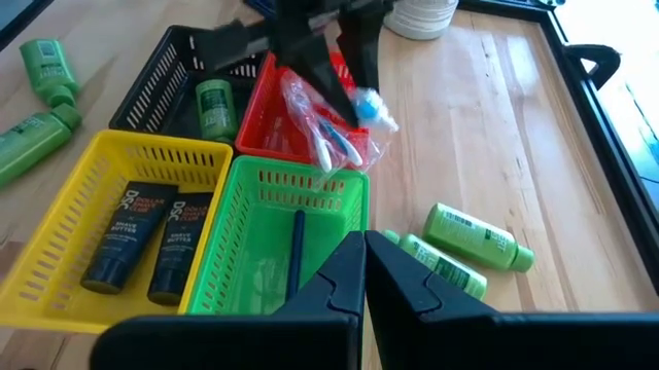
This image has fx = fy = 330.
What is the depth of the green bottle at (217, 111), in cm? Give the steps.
Actual span ≈ 3.6 cm
Opposite edges: (198, 113), (233, 110)
Span in the image = √((233 − 198)² + (113 − 110)²) = 35 px
Depth = focal length × actual span / span in the image = 330 × 3.6 / 35 = 33.9 cm
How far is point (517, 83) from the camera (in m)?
0.468
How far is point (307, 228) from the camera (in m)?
0.309
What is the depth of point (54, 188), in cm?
30.4
